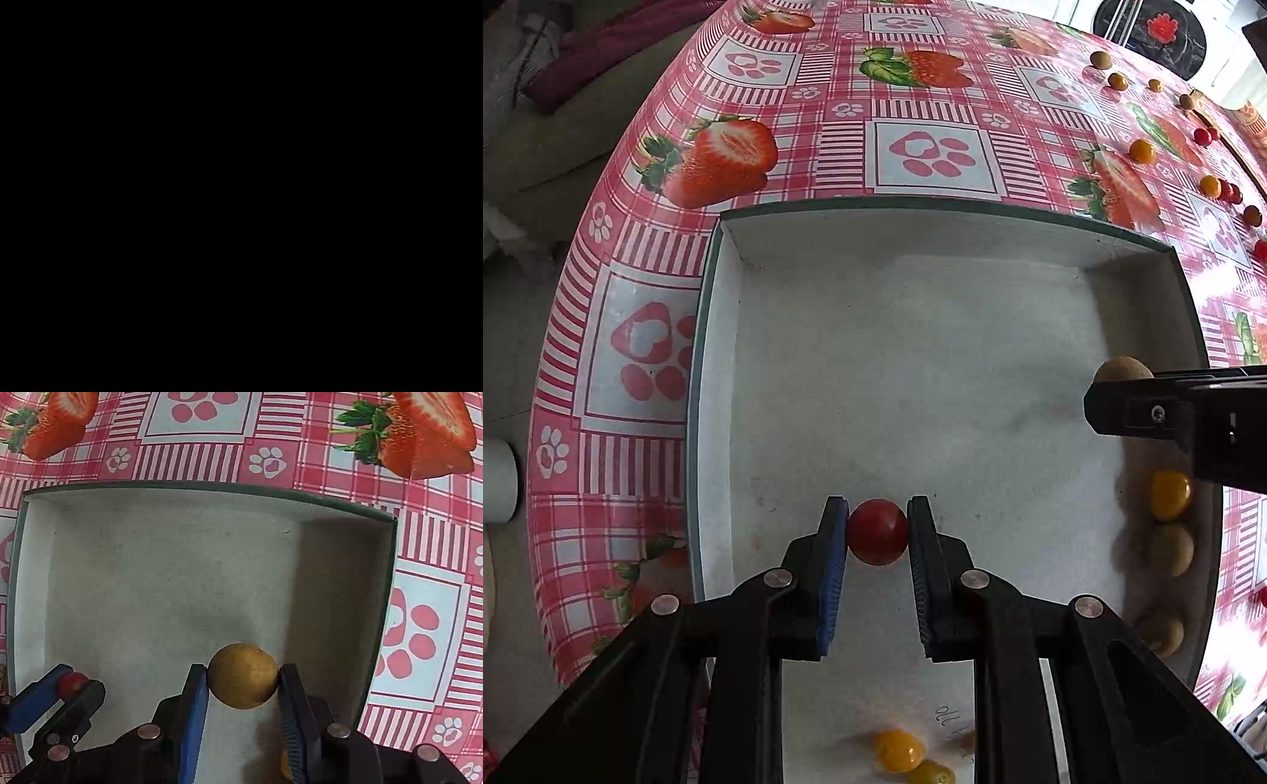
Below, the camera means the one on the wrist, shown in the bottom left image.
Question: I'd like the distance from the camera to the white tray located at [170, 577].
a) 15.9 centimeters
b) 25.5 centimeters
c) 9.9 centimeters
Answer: a

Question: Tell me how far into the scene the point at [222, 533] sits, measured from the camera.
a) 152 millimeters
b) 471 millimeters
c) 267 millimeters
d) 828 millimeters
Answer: a

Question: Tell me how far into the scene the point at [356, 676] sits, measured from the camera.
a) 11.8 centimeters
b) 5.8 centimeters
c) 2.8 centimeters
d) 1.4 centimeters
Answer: a

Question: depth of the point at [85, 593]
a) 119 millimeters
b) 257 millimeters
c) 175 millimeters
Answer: c

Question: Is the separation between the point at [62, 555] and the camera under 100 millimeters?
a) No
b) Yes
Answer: a

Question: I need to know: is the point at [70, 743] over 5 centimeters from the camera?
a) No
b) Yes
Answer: b

